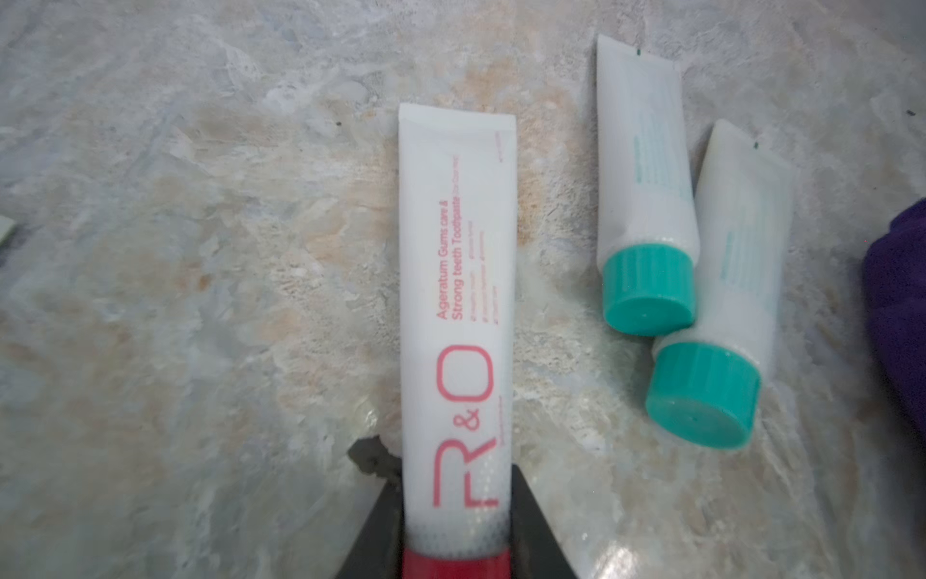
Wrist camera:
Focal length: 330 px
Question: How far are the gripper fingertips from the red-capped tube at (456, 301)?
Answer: 1.9 inches

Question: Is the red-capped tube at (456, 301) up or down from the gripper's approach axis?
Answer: up

